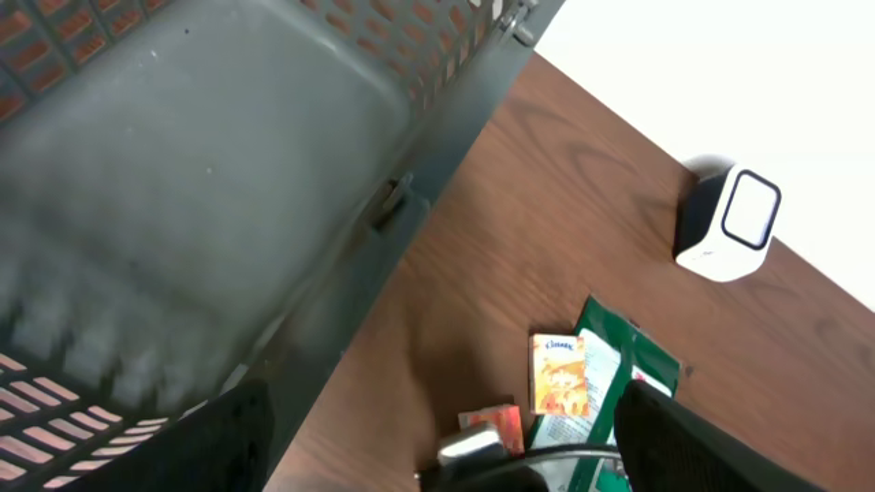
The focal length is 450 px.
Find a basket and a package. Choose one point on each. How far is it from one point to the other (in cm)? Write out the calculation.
Basket: pixel (213, 120), depth ≈ 38.1 cm
Package: pixel (557, 377), depth ≈ 41.8 cm
Offset across the image ≈ 38.4 cm
Depth offset = 41.8 - 38.1 = 3.7 cm
Total distance = √(offset across the image² + depth offset²) = √(38.4² + 3.7²) = 38.6 cm
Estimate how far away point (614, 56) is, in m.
0.536
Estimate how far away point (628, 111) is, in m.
0.589
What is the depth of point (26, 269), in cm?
30.5
